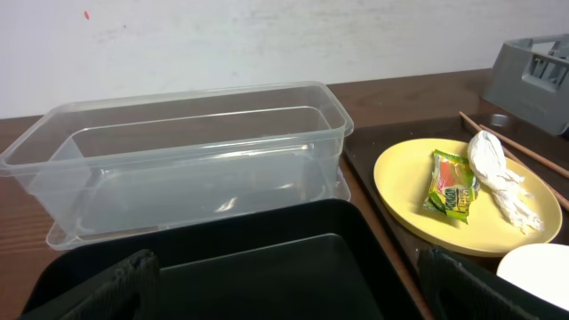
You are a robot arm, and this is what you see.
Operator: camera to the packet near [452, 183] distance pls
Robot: The packet near [452, 183] sits about 33.3 centimetres away.
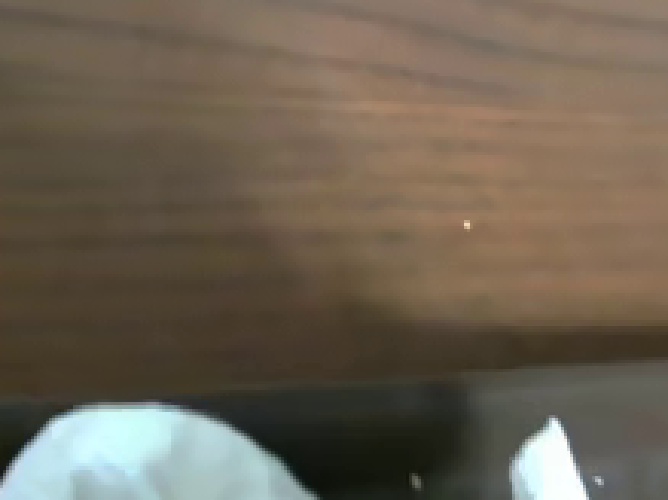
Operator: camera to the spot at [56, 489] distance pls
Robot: The spot at [56, 489] sits about 11.2 centimetres away.
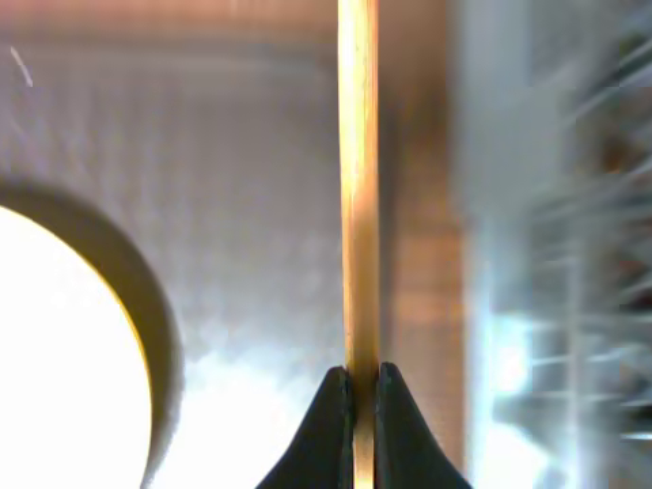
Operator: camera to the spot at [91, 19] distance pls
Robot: The spot at [91, 19] sits about 21.2 centimetres away.
